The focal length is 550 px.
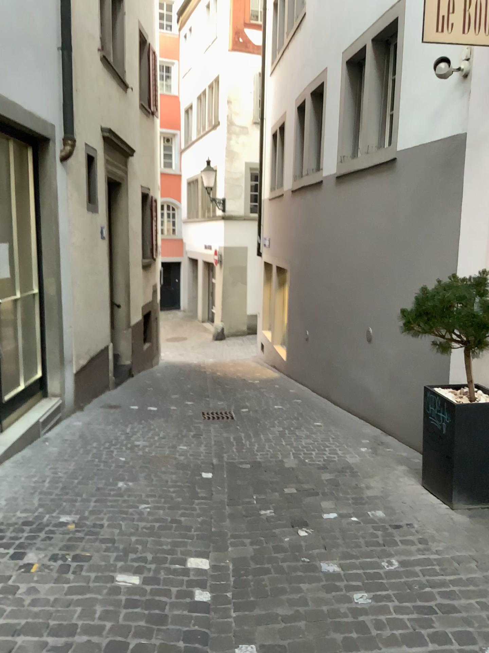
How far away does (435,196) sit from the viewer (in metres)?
4.39

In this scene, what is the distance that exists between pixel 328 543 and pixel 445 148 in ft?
10.1

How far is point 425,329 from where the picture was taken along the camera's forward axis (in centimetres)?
354

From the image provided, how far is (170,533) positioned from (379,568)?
1128 mm

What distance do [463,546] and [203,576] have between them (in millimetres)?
1411

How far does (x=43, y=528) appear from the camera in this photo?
9.88 ft

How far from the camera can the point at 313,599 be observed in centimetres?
243

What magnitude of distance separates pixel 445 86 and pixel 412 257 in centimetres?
136

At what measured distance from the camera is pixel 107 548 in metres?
2.80

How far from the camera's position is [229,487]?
12.5 ft

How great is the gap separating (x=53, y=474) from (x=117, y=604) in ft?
5.70

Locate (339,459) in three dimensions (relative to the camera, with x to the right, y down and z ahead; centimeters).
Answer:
(78, 115, 448)

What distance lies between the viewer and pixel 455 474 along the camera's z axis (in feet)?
11.3

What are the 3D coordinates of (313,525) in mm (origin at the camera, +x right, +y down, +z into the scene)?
(406, 1197, 3174)

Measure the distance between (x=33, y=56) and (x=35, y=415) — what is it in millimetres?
3141

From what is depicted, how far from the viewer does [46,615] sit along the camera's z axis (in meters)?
2.21

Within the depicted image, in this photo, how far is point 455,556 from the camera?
2816 mm

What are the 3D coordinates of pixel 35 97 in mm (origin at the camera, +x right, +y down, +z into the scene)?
(-1802, -1925, 4734)
